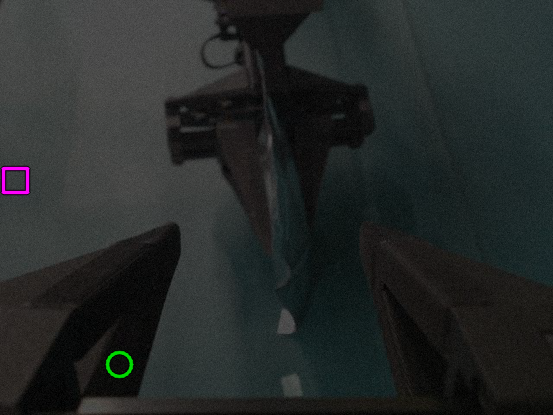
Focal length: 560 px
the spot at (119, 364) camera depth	12.2 cm
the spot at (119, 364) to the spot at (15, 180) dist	43.9 cm
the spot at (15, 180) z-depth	50.7 cm
